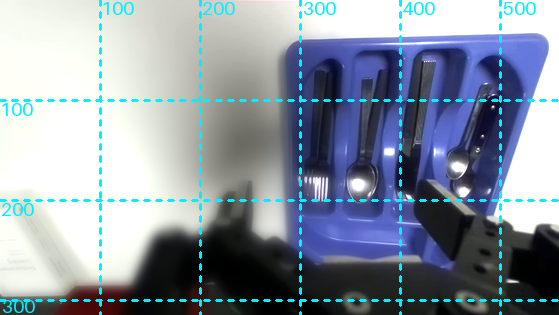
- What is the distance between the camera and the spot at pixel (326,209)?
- 18.9 inches.
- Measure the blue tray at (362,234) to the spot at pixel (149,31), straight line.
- 17.7 inches.
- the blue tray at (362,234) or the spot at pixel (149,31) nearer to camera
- The spot at pixel (149,31).
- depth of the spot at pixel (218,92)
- 17.5 inches.
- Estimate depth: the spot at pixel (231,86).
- 17.2 inches.
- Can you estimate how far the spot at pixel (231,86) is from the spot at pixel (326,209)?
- 9.5 inches.
